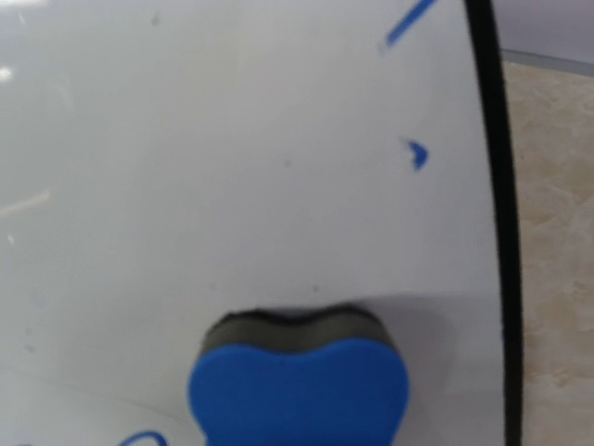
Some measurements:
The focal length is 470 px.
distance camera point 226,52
7.5 cm.
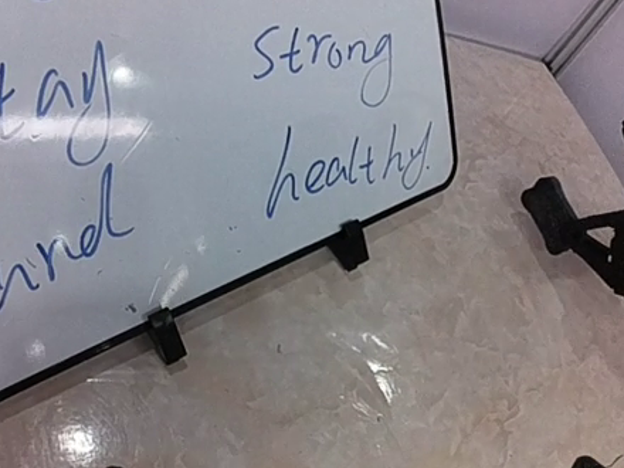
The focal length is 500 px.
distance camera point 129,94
24.3 cm.
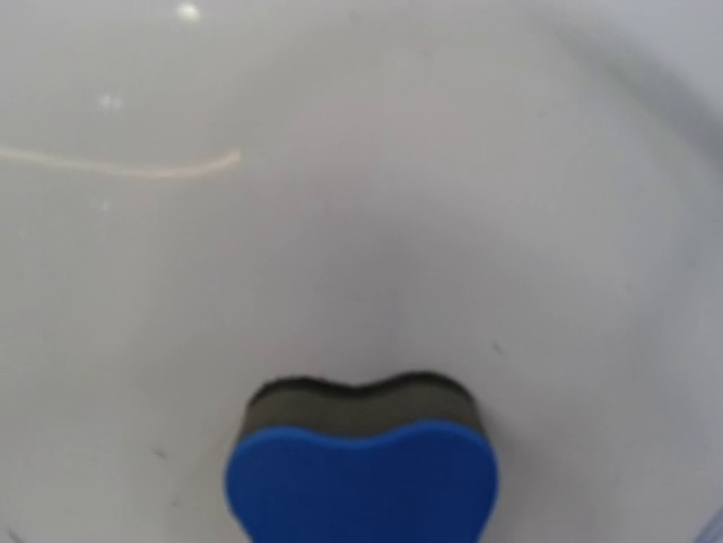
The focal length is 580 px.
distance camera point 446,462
7.8 cm.
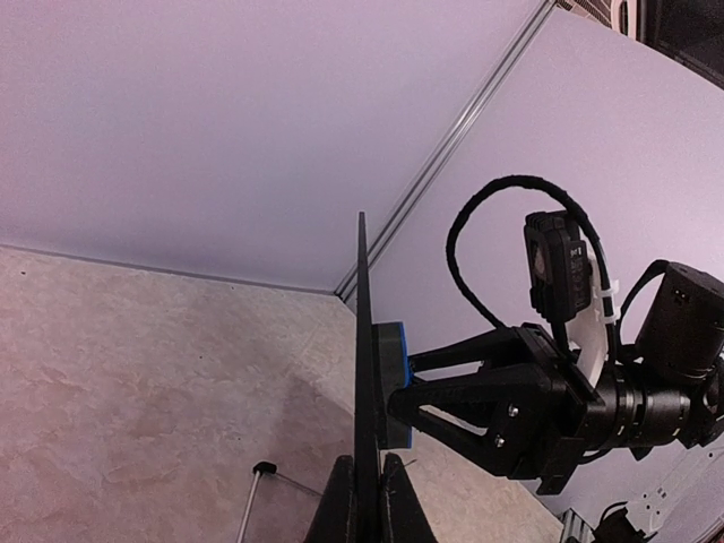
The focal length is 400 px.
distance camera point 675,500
36.5 cm.
